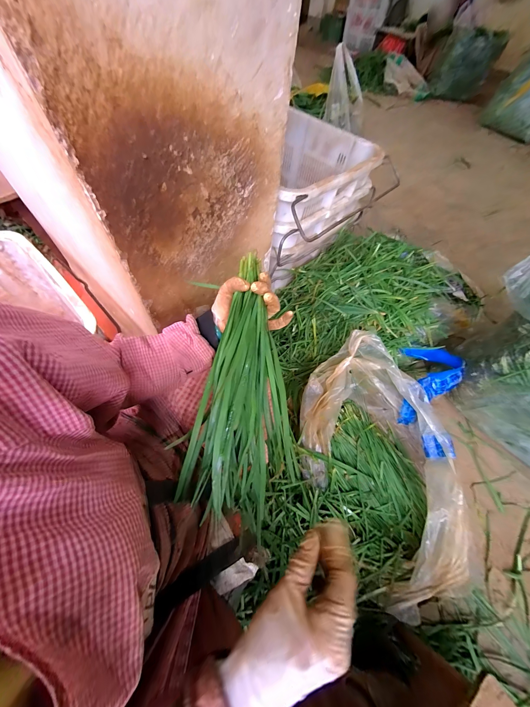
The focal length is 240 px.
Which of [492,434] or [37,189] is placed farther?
[492,434]

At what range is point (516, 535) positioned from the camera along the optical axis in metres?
0.668

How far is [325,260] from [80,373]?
780 mm

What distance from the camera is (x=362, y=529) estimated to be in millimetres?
623

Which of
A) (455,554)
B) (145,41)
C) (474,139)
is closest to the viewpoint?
(145,41)

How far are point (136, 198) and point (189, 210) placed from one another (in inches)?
3.61

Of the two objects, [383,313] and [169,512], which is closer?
[169,512]

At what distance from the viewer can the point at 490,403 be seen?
2.212ft

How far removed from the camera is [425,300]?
77.0cm

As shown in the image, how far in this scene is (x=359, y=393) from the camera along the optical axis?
2.556 feet

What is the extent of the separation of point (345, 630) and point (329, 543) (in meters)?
0.055

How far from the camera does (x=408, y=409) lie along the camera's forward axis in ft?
2.442

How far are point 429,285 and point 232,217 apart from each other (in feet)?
2.164

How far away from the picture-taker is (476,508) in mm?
697

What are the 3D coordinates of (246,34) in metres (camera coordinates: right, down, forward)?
(-0.023, -0.401, 0.306)

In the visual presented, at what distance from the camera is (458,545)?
1.832 feet

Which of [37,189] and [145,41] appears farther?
[37,189]

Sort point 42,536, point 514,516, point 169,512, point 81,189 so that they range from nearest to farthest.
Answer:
point 42,536, point 81,189, point 169,512, point 514,516

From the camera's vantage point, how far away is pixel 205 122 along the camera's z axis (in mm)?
331

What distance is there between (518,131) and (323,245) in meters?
2.283

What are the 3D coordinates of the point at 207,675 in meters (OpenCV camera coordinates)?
(-0.045, 0.251, 0.189)

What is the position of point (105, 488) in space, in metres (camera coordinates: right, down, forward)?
(-0.146, 0.124, 0.223)

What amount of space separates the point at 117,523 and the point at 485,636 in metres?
0.890
